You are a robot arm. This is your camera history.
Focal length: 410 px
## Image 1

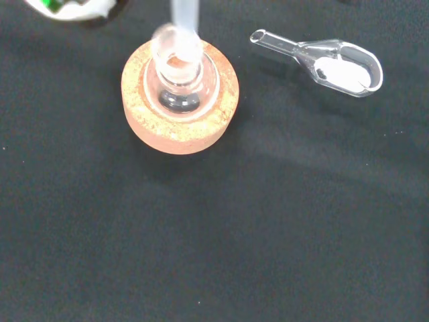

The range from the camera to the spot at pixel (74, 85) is 29.1 centimetres.
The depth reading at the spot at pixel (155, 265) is 26.5 centimetres.
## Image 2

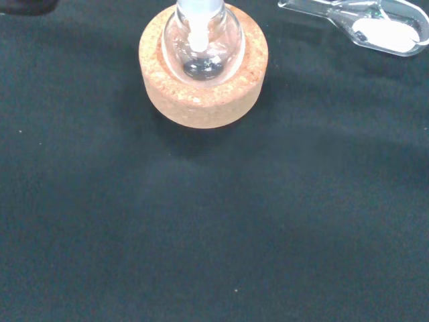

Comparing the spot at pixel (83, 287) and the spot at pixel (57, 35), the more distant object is the spot at pixel (57, 35).
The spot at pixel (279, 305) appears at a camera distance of 22.1 centimetres.
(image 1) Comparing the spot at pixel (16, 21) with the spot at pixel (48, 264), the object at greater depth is the spot at pixel (16, 21).
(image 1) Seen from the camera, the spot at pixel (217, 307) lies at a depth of 26.4 centimetres.
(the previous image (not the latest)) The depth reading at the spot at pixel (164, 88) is 26.3 centimetres.
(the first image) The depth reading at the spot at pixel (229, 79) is 28.0 centimetres.
